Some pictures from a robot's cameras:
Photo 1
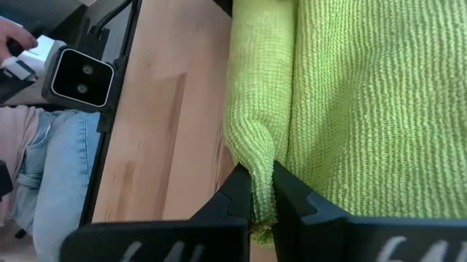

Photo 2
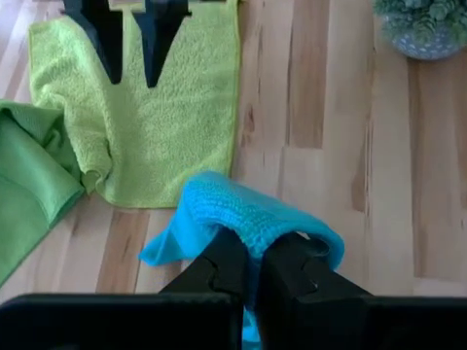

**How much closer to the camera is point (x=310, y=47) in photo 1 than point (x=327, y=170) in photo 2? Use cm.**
21.6 cm.

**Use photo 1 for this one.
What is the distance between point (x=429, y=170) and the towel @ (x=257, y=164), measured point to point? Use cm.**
Approx. 6.2 cm.

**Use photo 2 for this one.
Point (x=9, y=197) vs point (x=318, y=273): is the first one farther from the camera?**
Yep.

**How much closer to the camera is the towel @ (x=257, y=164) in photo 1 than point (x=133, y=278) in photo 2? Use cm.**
22.6 cm.

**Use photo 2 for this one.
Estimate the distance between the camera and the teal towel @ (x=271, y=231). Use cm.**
Approx. 8.7 cm.

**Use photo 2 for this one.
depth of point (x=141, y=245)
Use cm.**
Approx. 32.9 cm.

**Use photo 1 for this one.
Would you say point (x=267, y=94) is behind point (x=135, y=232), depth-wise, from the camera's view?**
Yep.

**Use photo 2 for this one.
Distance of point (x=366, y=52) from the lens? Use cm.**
Approx. 37.0 cm.

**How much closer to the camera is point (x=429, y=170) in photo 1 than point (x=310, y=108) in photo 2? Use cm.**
27.3 cm.

